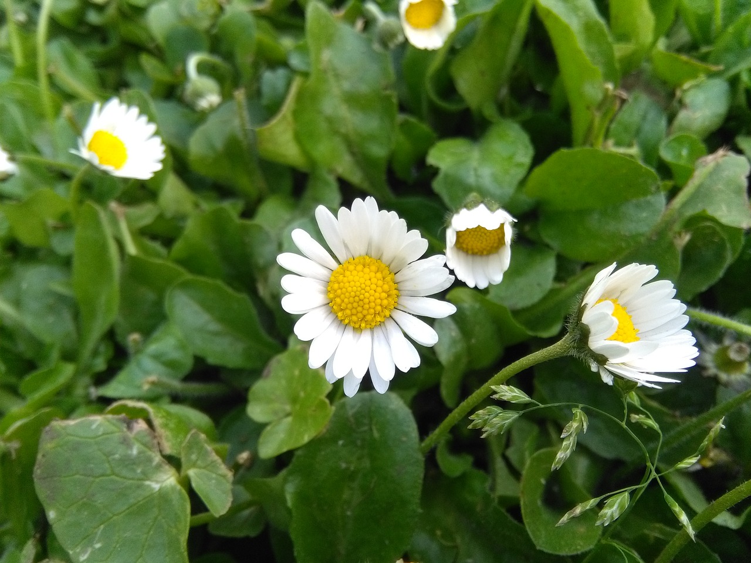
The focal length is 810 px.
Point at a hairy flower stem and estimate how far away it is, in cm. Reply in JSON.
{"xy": [496, 380], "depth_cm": 8.5}
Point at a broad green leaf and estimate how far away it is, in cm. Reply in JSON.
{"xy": [94, 278], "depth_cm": 12.2}
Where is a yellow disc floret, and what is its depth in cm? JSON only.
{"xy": [362, 292], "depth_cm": 9.3}
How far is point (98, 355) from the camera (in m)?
0.124
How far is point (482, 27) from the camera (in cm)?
12.0
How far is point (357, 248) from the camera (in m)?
0.094
